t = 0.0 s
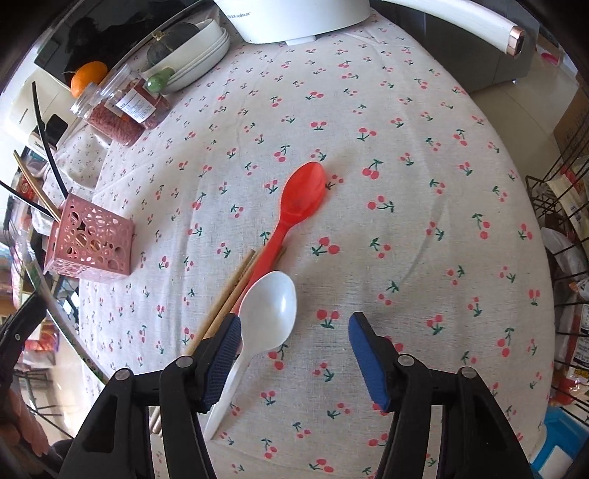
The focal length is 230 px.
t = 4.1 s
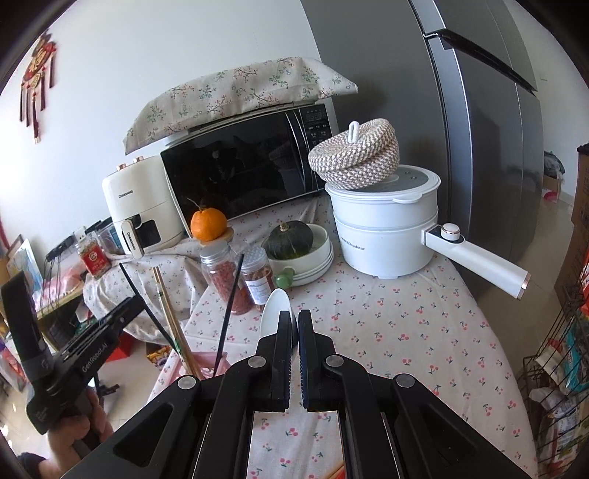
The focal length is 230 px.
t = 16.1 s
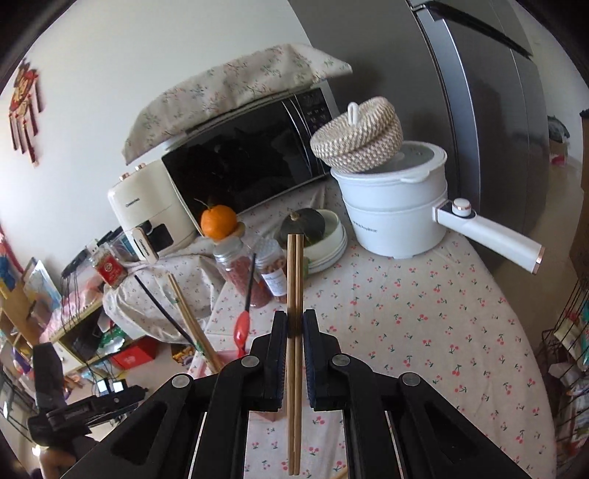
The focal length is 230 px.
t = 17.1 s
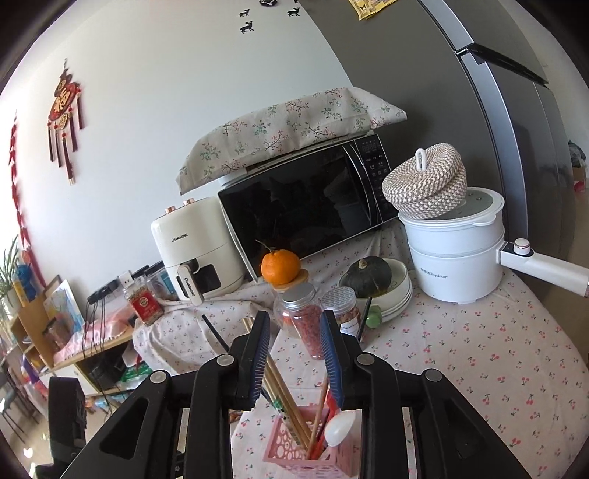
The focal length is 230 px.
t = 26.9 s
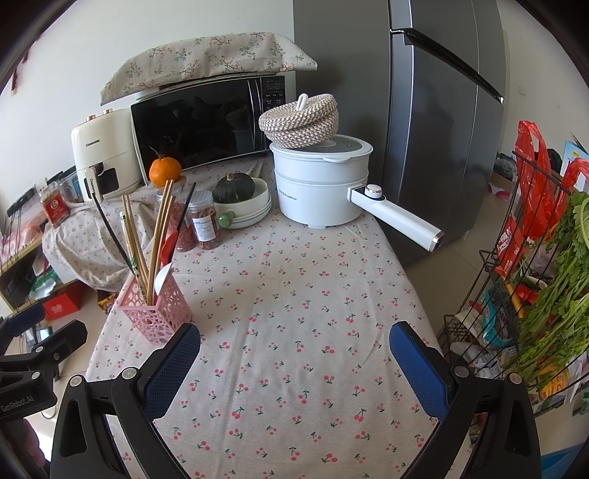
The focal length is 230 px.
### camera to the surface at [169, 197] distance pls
245 mm

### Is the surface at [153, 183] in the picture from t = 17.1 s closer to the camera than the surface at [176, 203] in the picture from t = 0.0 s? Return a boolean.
false

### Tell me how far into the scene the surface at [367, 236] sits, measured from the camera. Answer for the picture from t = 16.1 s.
422 mm

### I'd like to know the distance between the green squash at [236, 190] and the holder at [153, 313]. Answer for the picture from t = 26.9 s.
335 mm

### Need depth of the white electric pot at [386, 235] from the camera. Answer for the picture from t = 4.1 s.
364 mm

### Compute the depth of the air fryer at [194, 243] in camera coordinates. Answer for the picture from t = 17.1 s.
581 mm

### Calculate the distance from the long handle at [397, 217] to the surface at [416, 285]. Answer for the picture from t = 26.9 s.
506 mm

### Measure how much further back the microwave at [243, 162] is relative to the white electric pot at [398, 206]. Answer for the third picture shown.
183 mm

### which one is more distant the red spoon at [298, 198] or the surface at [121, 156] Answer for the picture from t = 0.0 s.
the surface at [121, 156]

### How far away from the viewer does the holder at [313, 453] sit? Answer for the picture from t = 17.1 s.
184 mm

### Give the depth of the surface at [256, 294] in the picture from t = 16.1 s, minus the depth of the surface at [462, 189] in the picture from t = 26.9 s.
-264 mm

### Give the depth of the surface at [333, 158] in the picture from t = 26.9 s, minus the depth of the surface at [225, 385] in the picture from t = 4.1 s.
319 mm

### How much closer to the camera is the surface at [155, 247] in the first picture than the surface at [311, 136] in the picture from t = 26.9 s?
193 mm

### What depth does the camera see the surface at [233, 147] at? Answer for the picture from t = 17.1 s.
453 mm

